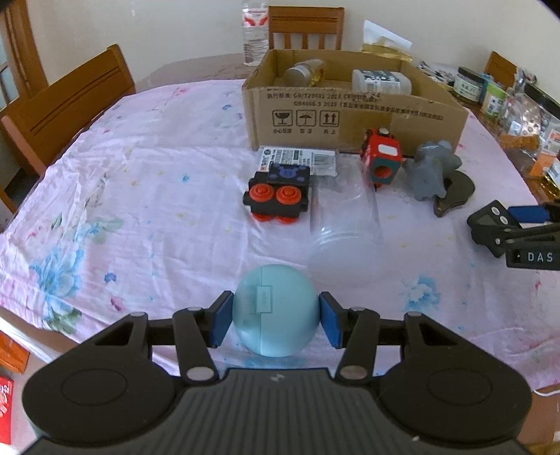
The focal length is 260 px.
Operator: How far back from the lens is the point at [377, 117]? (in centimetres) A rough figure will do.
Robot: Roughly 23 cm.
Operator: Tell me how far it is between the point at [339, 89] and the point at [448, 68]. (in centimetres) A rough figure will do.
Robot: Roughly 137 cm.
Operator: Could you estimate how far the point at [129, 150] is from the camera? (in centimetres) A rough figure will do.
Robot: Roughly 30 cm.
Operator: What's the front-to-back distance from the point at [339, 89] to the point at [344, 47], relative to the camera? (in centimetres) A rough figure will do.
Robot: Roughly 85 cm.
